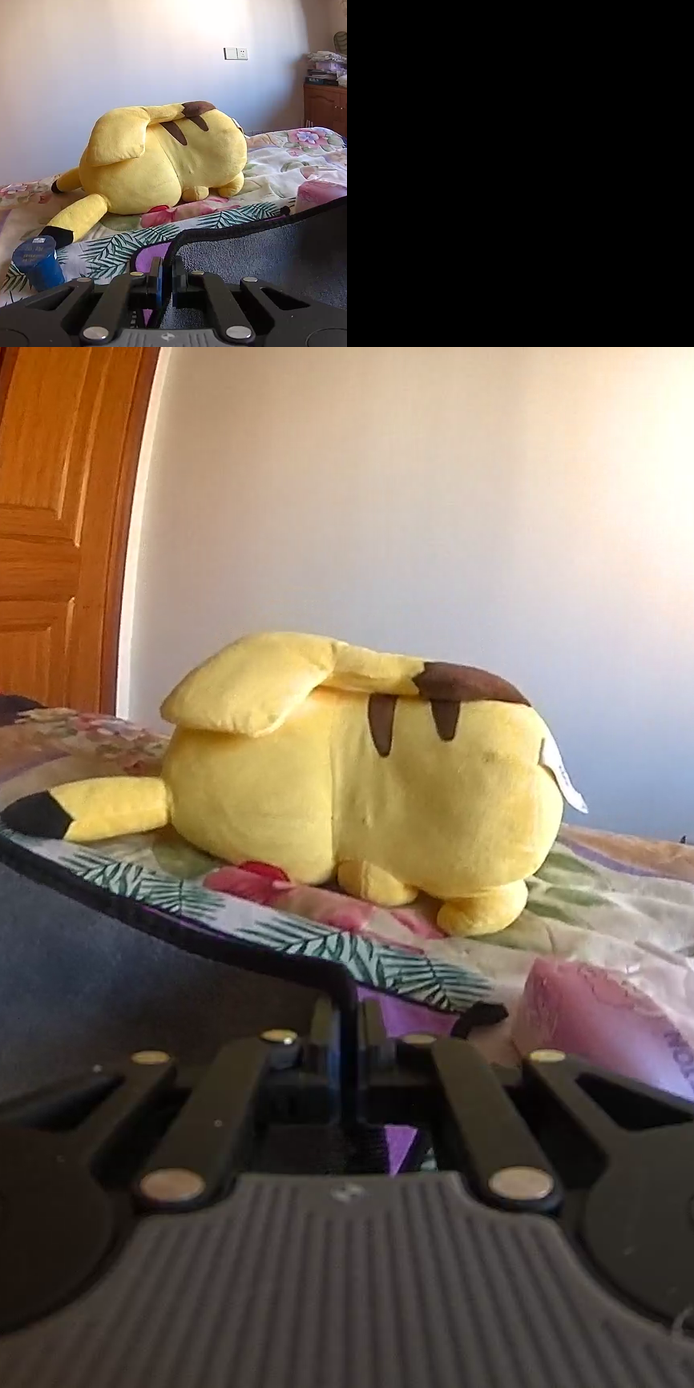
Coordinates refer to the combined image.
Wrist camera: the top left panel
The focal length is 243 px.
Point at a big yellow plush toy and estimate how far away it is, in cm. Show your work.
Position in the image: (163, 156)
Edge pixels: (124, 107), (153, 208)
Apparent size = sqrt((153 - 124)^2 + (208 - 107)^2) = 105 px
Real size: about 22.3 cm
Depth = focal length * real size / apparent size = 243 * 22.3 / 105 = 51.6 cm
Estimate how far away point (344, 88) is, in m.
1.116
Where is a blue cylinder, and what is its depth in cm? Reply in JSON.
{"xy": [38, 262], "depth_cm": 27.7}
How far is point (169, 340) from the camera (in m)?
0.058
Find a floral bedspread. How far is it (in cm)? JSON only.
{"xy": [313, 162], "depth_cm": 66.5}
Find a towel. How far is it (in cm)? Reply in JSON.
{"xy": [296, 260], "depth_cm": 17.7}
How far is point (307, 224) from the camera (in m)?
0.189
